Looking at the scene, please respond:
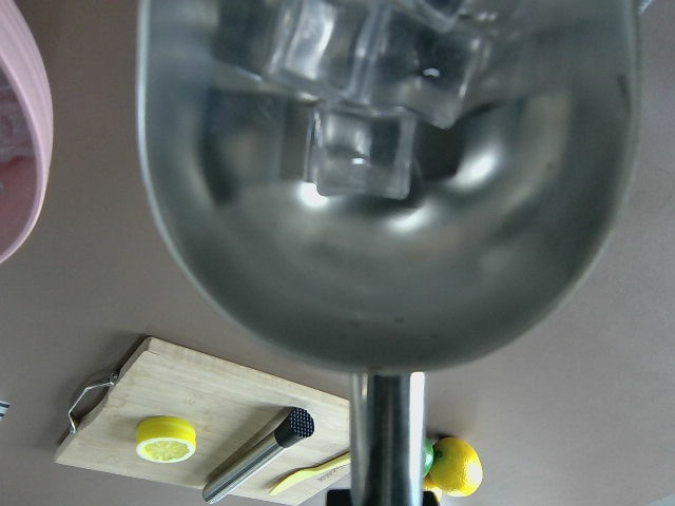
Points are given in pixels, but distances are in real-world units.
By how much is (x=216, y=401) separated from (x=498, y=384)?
12.30 inches

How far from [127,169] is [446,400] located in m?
0.428

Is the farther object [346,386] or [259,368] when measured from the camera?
[346,386]

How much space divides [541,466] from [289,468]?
0.392 metres

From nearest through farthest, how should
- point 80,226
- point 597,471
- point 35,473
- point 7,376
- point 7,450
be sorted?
point 80,226, point 7,376, point 7,450, point 35,473, point 597,471

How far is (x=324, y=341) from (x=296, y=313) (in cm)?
2.8

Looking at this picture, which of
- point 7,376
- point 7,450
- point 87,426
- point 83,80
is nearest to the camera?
point 83,80

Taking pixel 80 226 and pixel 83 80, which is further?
pixel 80 226

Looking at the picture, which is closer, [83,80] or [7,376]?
[83,80]

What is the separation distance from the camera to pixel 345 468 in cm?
61.9

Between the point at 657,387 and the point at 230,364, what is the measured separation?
524 millimetres

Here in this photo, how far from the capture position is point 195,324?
0.432 metres

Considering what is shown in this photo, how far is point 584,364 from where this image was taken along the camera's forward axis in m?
0.551

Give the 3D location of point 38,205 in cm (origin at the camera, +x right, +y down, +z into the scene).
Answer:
(-13.8, -2.1, 22.4)

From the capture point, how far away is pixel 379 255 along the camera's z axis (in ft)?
0.632

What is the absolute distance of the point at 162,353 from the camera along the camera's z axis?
0.431 m

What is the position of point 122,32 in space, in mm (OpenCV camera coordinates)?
(-118, -120, 265)

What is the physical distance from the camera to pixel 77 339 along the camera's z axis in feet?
1.407

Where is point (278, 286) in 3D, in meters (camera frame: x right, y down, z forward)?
(-0.024, 0.014, 0.193)

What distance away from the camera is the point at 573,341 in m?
0.516

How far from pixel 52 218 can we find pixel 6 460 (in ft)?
1.247

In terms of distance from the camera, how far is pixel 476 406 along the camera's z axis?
58.6 centimetres

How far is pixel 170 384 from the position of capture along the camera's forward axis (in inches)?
18.08
